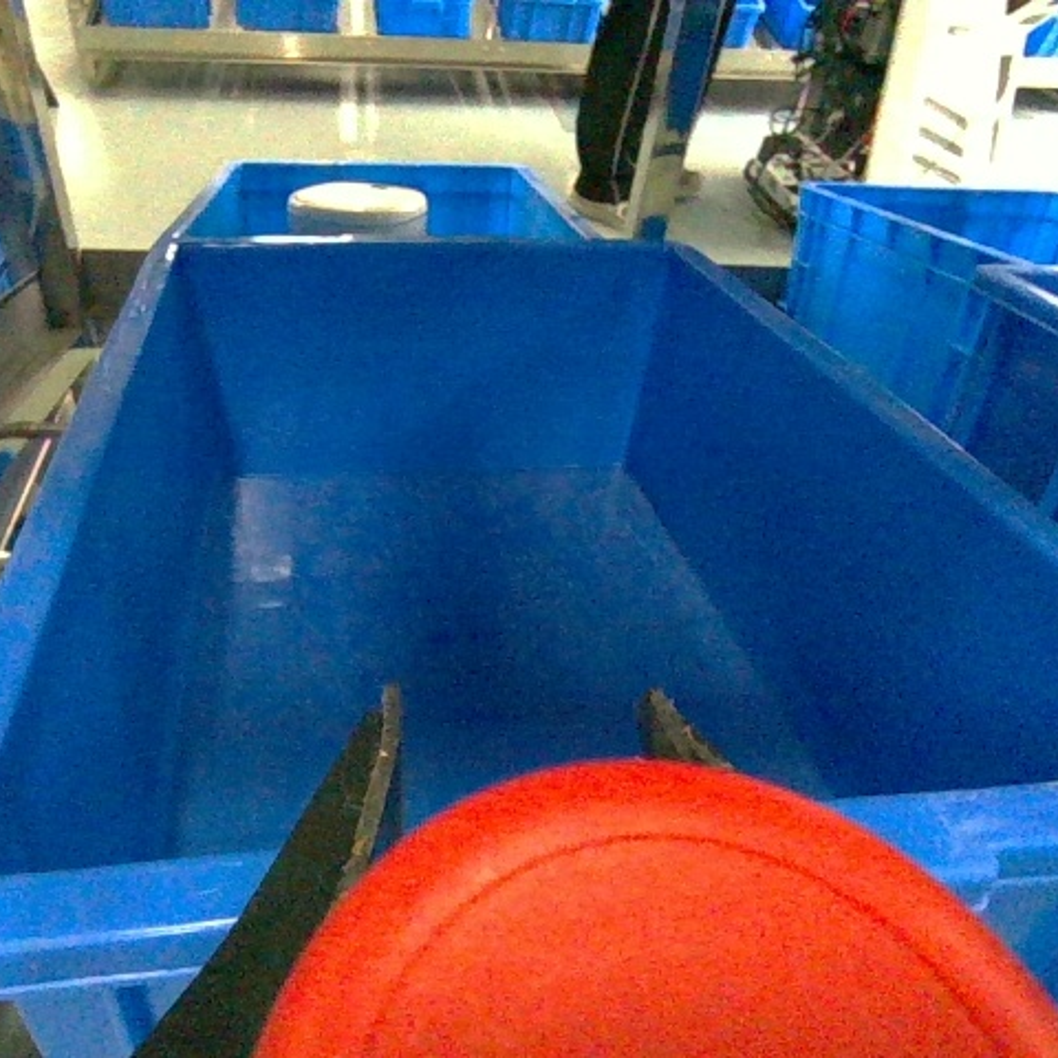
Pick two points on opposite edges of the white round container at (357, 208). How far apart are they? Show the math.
Real size: about 13.7 cm
Edges: (289, 207), (426, 211)
Apparent size = sqrt((426 - 289)^2 + (211 - 207)^2) = 137 px
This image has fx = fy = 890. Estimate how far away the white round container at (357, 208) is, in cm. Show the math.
Distance = focal length * real size / apparent size = 890 * 13.7 / 137 = 89.0 cm
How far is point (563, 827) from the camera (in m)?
0.07
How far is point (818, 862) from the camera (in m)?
0.07
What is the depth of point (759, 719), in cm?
47.6
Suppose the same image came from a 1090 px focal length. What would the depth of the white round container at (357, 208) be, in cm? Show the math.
Distance = focal length * real size / apparent size = 1090 * 13.7 / 137 = 109.0 cm
